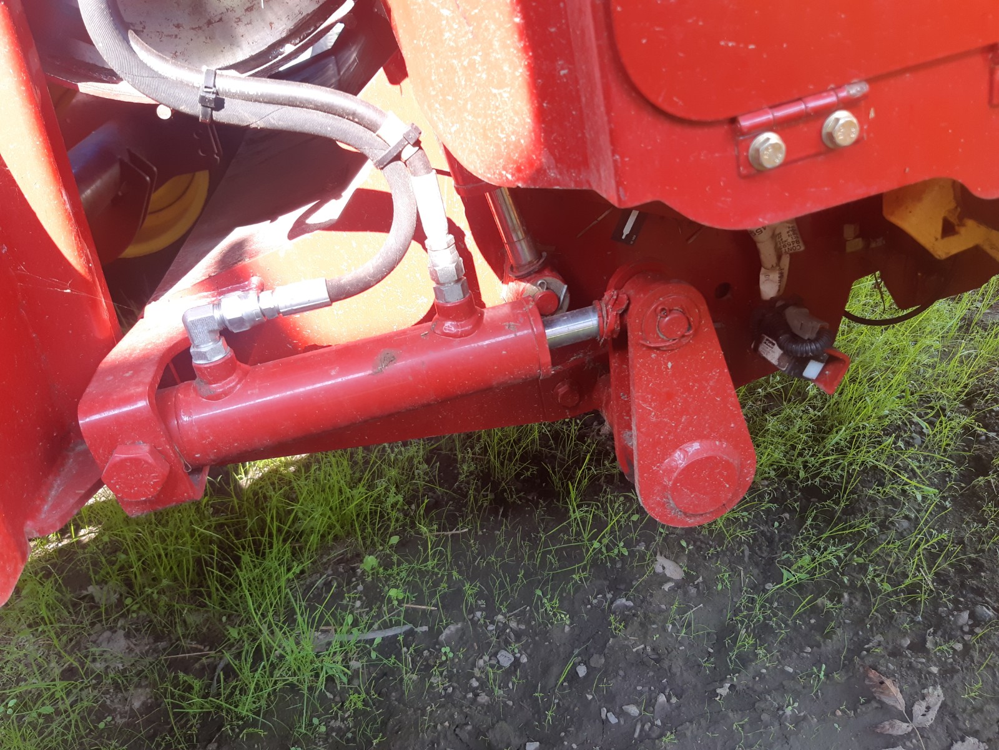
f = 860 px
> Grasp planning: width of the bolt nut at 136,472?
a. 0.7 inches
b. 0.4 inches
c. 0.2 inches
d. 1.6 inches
d. 1.6 inches
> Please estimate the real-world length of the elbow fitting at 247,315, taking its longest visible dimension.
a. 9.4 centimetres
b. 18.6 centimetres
a. 9.4 centimetres
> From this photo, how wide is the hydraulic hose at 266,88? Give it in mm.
15 millimetres.
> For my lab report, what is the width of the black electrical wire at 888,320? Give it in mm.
6 millimetres.
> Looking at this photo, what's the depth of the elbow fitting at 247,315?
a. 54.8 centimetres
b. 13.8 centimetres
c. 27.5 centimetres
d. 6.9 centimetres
a. 54.8 centimetres
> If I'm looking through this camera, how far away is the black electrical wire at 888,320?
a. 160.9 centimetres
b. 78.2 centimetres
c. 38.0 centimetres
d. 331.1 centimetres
b. 78.2 centimetres
